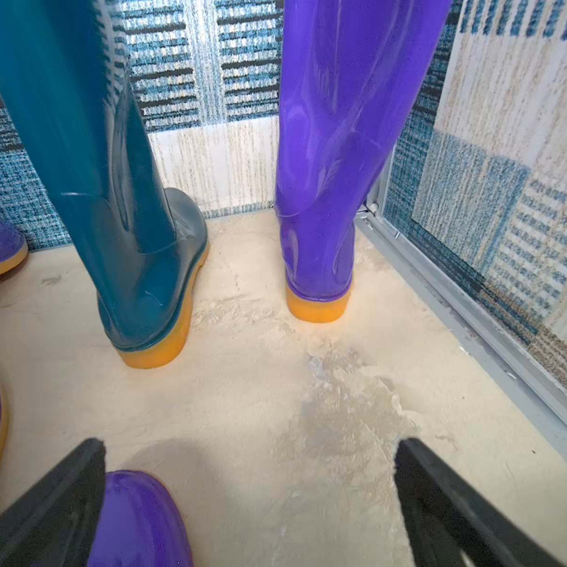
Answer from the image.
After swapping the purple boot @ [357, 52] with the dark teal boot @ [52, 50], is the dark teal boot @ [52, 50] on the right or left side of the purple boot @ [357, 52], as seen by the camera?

Right

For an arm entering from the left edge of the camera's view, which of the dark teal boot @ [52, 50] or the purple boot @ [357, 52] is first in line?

The dark teal boot

